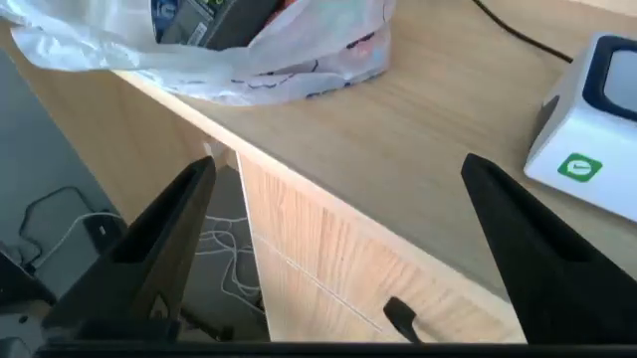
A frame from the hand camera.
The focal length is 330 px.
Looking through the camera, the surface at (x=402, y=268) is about 26.1 centimetres away.
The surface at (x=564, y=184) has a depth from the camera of 23.4 centimetres.
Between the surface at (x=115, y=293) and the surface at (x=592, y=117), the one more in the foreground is the surface at (x=115, y=293).
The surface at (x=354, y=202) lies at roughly 23.8 centimetres from the camera.
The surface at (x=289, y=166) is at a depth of 25.3 centimetres.
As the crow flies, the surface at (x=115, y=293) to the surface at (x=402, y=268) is 22.8 centimetres.
